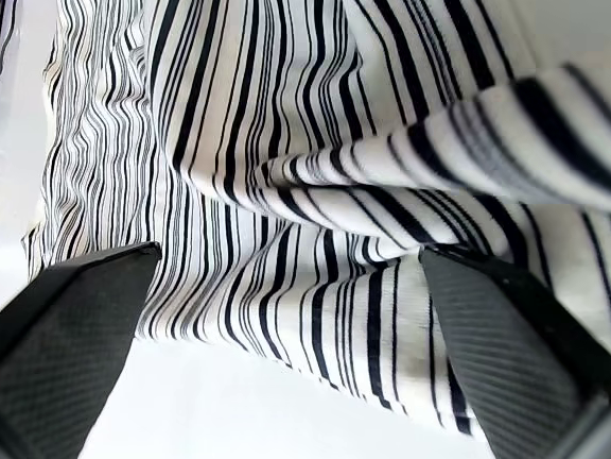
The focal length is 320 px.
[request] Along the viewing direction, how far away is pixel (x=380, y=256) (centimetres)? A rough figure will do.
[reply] approx. 10 centimetres
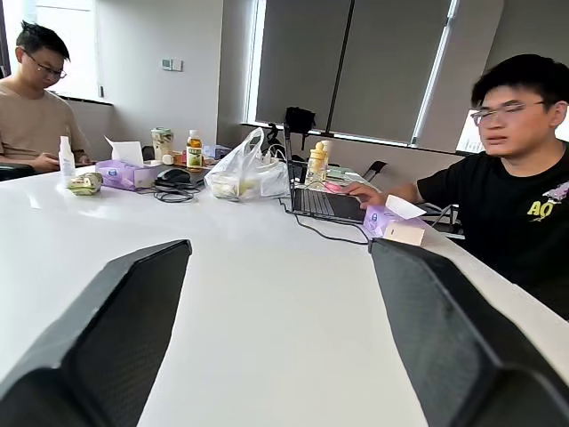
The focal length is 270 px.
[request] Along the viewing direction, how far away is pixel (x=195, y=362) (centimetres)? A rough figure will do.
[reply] approx. 25 centimetres
